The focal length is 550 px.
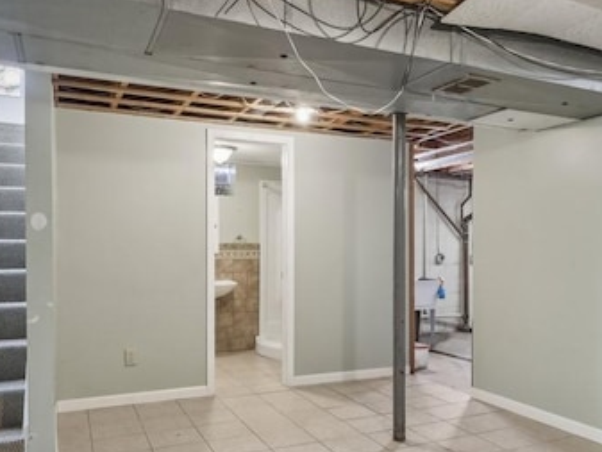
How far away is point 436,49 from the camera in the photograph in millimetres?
2606

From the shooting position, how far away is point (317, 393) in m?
4.68

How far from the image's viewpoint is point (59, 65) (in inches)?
112

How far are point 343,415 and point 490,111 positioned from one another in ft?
7.96

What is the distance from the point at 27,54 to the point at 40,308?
1324 mm

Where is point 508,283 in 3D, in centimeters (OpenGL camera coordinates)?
(163, -45, -413)

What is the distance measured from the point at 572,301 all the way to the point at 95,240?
3616mm

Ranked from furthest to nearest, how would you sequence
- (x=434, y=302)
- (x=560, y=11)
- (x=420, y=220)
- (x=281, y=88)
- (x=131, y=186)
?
(x=420, y=220) > (x=434, y=302) > (x=131, y=186) > (x=281, y=88) > (x=560, y=11)

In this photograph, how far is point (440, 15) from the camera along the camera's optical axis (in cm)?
258

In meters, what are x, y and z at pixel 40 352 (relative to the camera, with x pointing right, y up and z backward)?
(-1.42, -0.71, -3.11)

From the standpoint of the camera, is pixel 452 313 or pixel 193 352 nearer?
pixel 193 352

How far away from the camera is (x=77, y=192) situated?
445 centimetres

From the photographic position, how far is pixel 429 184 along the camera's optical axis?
8.49 meters

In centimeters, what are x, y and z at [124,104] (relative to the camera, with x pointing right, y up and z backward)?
(-135, 93, -441)

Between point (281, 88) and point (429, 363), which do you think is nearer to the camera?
point (281, 88)

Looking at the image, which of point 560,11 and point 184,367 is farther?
point 184,367

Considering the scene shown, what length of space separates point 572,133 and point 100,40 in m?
2.97

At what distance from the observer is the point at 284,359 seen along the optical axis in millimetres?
4996

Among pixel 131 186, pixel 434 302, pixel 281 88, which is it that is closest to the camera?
pixel 281 88

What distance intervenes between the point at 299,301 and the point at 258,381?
87cm

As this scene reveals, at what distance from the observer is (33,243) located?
312cm

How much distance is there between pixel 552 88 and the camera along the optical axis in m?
2.91

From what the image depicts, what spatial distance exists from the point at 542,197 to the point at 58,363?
387cm
